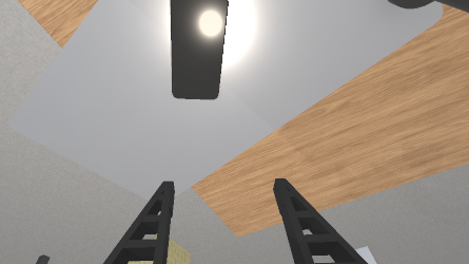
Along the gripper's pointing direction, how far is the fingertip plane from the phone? ~26.7 centimeters
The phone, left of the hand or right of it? left
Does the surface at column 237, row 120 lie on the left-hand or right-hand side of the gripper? right
